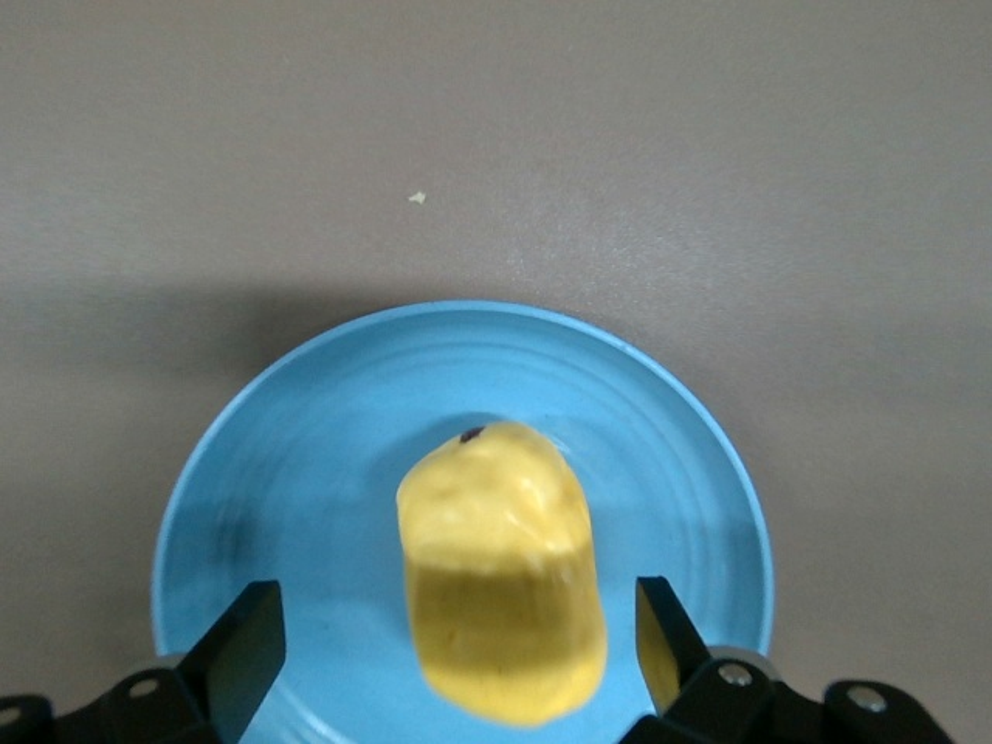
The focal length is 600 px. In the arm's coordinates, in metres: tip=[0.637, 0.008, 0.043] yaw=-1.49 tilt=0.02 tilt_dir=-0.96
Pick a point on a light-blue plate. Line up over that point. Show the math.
Light-blue plate: pixel (284, 496)
Where the gripper would land: (461, 579)
Gap right in the picture ≈ -0.059 m
Gap up in the picture ≈ 0.017 m
Picture right, in the arm's axes = (cos(yaw), sin(yaw)) = (cos(-1.49), sin(-1.49)) = (0.081, -0.997)
Picture up, in the arm's axes = (-sin(yaw), cos(yaw)) = (0.997, 0.081)
Move = gap right * picture right + gap up * picture up = -0.059 * (0.081, -0.997) + 0.017 * (0.997, 0.081) = (0.012, 0.060) m
Target = tip + move = (0.637, 0.008) + (0.012, 0.060) = (0.649, 0.068) m
Distance to move = sqrt(0.012^2 + 0.060^2) = 0.061 m
Lined up before the move (within 0.02 m)? 0.061 >= 0.02, so no
